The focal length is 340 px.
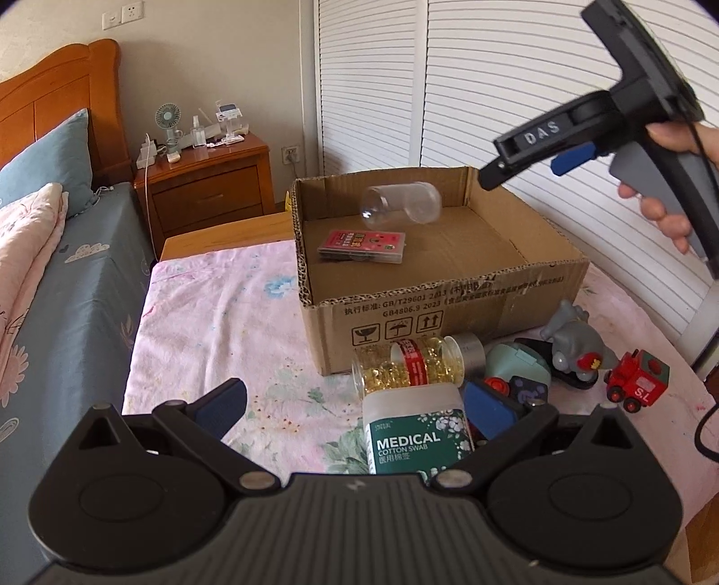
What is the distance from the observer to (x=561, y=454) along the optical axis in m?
0.060

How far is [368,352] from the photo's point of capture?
248 mm

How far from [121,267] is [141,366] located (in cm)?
53.8

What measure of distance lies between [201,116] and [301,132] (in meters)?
0.481

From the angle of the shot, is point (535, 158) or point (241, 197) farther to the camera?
point (241, 197)

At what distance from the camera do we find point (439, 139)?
29.09 inches

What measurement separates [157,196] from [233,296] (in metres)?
0.848

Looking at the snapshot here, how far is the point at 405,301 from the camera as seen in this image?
22.3 cm

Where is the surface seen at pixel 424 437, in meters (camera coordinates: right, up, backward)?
(0.040, -0.077, -0.178)

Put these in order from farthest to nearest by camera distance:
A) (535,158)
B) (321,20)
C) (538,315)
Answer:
1. (321,20)
2. (538,315)
3. (535,158)

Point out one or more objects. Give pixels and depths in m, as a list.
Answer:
- cardboard box (432, 293): 0.224 m
- counter (216, 324): 0.307 m

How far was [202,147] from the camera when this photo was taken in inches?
41.99

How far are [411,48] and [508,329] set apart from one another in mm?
804

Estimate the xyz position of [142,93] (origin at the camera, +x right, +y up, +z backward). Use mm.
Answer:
(-845, 825, -935)

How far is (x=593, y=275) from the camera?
13.62 inches

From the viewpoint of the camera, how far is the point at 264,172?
1.074 meters

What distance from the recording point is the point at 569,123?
0.137 meters

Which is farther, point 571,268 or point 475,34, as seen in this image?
point 475,34
